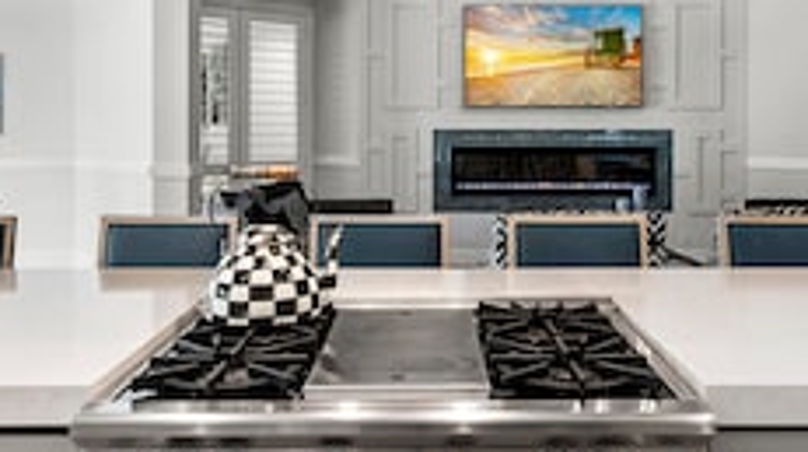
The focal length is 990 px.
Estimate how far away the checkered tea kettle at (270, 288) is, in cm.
174.3
